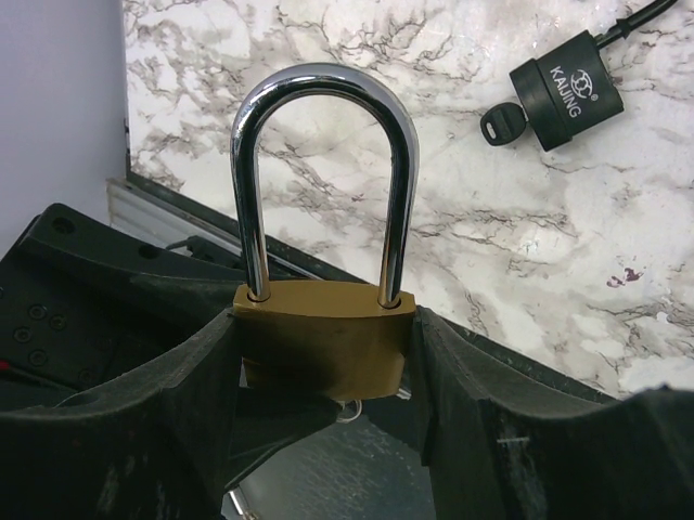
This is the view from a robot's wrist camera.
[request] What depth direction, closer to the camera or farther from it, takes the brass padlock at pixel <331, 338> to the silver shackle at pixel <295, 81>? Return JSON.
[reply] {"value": "closer"}
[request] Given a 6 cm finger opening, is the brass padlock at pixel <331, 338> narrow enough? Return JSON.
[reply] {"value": true}
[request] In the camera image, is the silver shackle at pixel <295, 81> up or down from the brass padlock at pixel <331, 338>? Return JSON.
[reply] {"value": "up"}
